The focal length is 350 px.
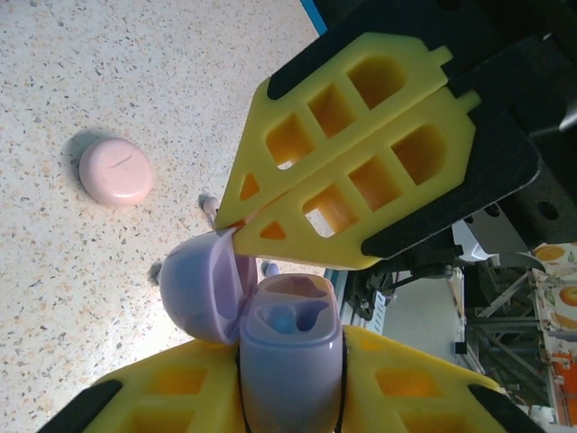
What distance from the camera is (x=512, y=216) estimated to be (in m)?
0.109

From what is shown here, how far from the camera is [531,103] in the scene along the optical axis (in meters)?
0.068

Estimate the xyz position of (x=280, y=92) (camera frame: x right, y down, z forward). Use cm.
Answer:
(-0.2, -2.9, 8.2)

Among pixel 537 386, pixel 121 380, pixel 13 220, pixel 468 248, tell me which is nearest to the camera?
pixel 121 380

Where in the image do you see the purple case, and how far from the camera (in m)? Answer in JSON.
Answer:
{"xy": [290, 356], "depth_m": 0.060}

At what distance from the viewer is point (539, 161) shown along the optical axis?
68mm

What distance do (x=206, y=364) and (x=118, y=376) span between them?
16 mm

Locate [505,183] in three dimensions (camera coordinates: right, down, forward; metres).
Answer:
(0.043, -0.006, 0.069)

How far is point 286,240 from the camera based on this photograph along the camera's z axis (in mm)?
83

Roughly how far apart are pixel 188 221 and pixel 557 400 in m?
3.470

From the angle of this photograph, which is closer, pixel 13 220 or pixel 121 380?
pixel 121 380

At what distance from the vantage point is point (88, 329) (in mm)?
222

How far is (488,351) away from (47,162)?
4.011m

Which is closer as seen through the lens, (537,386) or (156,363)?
(156,363)

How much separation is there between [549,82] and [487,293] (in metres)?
3.799

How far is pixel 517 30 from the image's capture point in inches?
2.88

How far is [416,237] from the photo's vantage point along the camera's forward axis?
0.243 feet

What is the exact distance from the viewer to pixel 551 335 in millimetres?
2814
